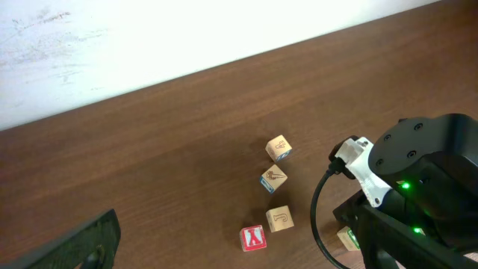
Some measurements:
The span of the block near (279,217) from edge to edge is 3.5 centimetres.
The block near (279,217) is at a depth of 35.5 centimetres.
